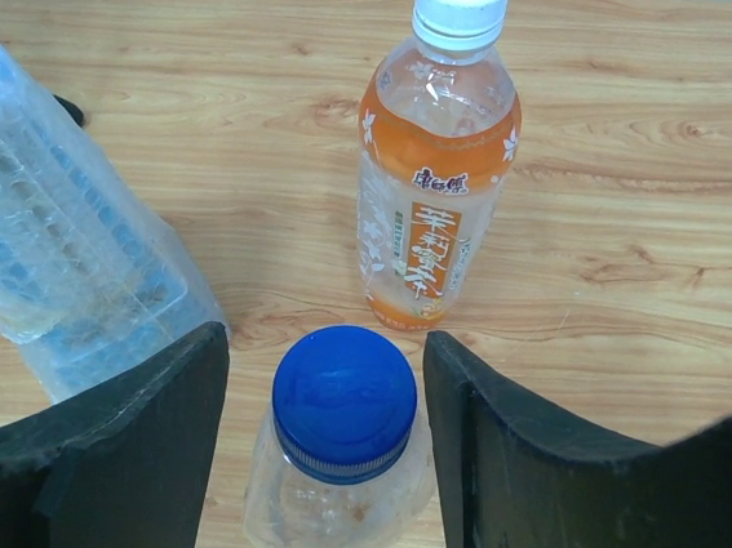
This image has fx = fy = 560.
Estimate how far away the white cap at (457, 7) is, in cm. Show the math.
True span ≈ 2.8 cm
Edge pixels: (415, 7), (505, 7)
Apparent span = 505 - 415 = 90 px
Distance from the camera = focal length × true span / apparent span = 560 × 2.8 / 90 = 17.4 cm
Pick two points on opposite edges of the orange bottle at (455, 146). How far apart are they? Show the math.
True span ≈ 6.2 cm
Edge pixels: (360, 145), (516, 147)
Apparent span = √((516 - 360)² + (147 - 145)²) = 156 px
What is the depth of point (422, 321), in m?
0.33
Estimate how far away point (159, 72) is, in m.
0.45
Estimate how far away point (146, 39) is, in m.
0.47
